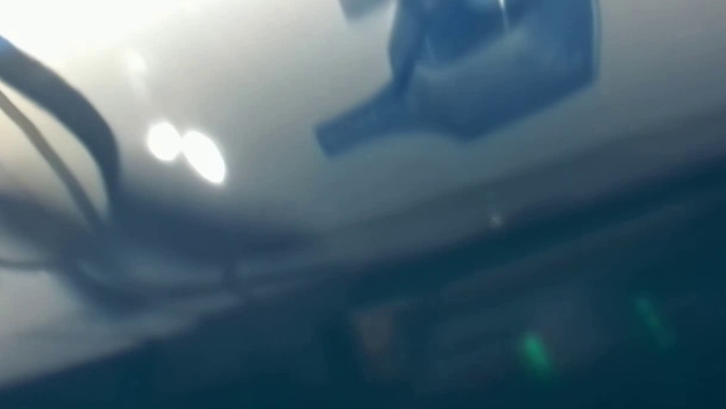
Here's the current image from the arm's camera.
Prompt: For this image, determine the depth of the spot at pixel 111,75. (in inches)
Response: Around 9.0 inches.

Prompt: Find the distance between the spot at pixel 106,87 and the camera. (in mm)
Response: Around 231 millimeters.

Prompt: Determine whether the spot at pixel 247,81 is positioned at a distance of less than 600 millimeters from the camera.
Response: Yep.

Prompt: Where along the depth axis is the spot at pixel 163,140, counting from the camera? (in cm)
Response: Around 25.2 centimeters.

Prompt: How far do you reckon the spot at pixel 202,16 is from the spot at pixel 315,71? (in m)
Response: Around 0.061 meters.

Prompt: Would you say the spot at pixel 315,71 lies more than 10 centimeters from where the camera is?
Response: Yep.

